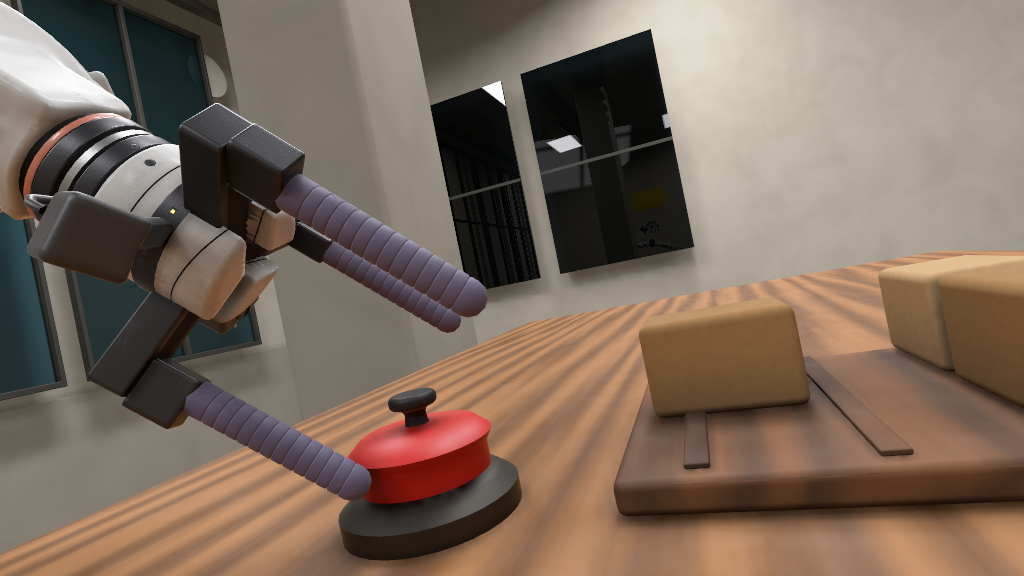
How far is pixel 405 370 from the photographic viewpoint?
1.436 meters

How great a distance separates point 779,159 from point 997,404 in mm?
4661

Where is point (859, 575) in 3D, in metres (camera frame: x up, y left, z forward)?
(-0.097, -0.117, 0.175)

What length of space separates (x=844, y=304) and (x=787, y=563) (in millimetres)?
679

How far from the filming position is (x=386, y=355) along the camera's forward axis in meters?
1.453

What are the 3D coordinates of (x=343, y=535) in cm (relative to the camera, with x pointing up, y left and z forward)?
(-13.1, 8.9, 27.4)

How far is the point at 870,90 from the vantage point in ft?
13.354

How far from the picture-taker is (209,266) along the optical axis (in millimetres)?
226

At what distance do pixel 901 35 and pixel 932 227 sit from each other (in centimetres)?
149.3

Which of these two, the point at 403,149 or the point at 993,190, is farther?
the point at 993,190

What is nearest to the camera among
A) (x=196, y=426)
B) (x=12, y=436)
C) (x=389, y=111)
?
(x=389, y=111)

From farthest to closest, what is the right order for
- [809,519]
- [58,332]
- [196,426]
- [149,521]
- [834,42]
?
[834,42] → [196,426] → [58,332] → [149,521] → [809,519]

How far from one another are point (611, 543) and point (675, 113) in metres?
4.830

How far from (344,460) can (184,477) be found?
1.181 feet

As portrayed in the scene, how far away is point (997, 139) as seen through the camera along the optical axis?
3.833 metres

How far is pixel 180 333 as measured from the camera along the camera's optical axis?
25.0 centimetres

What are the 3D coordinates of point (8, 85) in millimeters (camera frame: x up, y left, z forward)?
(85, 211, 217)

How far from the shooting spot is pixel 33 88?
22.2cm

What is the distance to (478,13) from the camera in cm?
508.1

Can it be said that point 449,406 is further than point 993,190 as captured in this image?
No

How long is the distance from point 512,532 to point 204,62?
508.4cm

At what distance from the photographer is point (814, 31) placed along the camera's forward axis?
4.167 m
